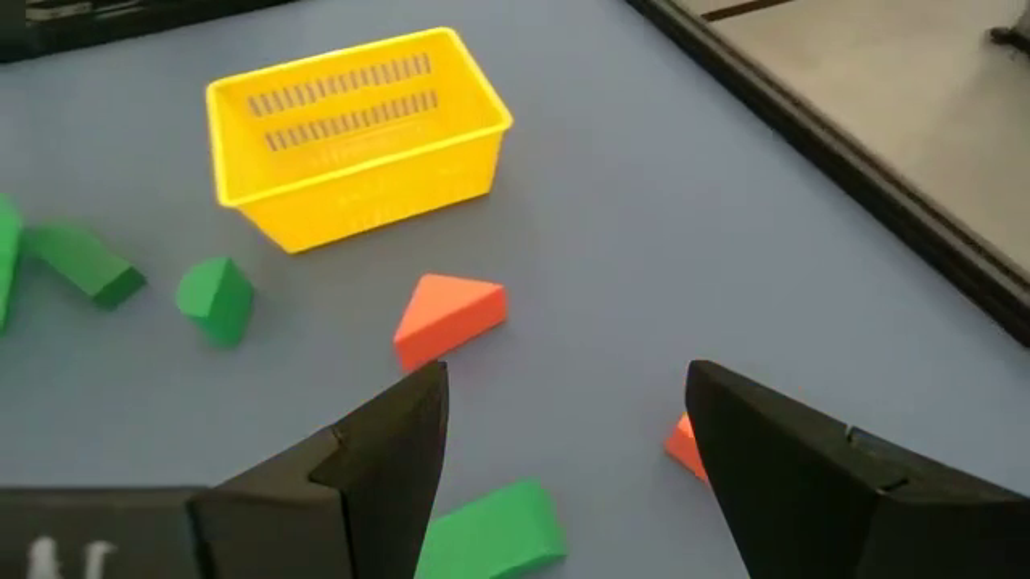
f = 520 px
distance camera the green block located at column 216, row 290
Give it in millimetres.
Depth: 249 millimetres.
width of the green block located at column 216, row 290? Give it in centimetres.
It measures about 4 centimetres.
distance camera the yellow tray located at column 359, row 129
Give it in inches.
The camera is 14 inches from the yellow tray located at column 359, row 129.
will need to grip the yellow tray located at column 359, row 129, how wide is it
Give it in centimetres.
Roughly 15 centimetres.
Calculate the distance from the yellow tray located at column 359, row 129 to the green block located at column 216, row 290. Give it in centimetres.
Close to 15 centimetres.
